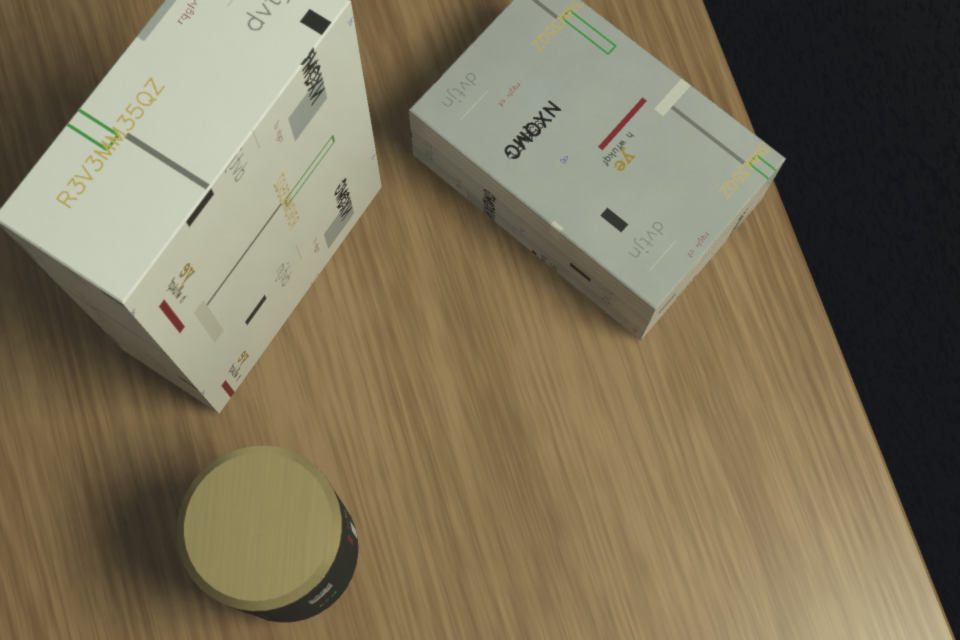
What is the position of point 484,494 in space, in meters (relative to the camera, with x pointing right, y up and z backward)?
(0.002, -0.092, -0.739)

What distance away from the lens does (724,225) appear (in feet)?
2.333

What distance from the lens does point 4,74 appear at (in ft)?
2.621

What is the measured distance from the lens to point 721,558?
731mm

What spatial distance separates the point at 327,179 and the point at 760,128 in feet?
2.190

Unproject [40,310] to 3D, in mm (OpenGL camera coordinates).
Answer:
(-240, 5, -763)

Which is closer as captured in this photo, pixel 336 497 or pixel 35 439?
pixel 336 497

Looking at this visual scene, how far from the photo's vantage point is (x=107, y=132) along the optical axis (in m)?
0.557

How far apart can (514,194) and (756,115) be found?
60.1cm

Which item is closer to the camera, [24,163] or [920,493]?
[24,163]

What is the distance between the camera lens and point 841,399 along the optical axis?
0.754m

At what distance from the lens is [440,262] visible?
77.2cm

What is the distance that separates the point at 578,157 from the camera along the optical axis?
2.362 ft

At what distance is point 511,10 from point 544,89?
4.8cm

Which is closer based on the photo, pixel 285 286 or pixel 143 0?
pixel 285 286

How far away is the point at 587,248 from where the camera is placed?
2.321 ft

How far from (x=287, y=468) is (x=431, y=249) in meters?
0.188
